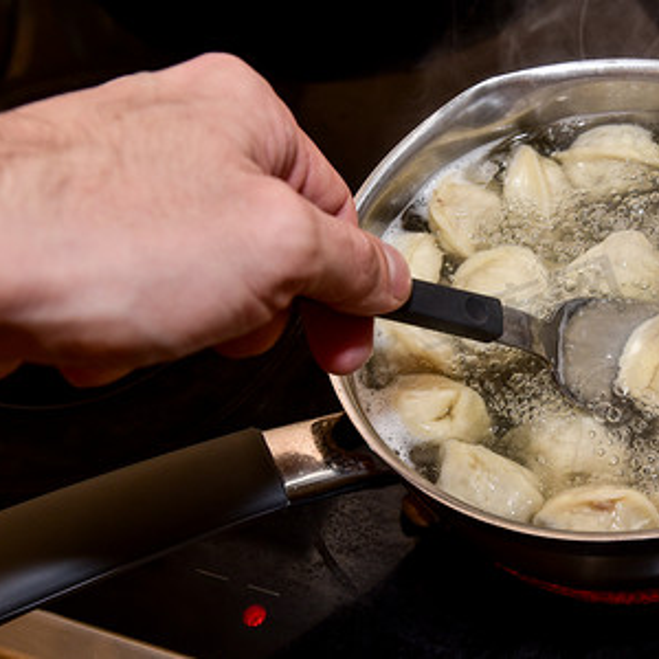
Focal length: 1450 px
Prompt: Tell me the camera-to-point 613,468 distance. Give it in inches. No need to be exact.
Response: 18 inches

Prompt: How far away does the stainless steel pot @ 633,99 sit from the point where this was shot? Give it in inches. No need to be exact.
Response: 21 inches

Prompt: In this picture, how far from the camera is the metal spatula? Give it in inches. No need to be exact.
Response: 18 inches

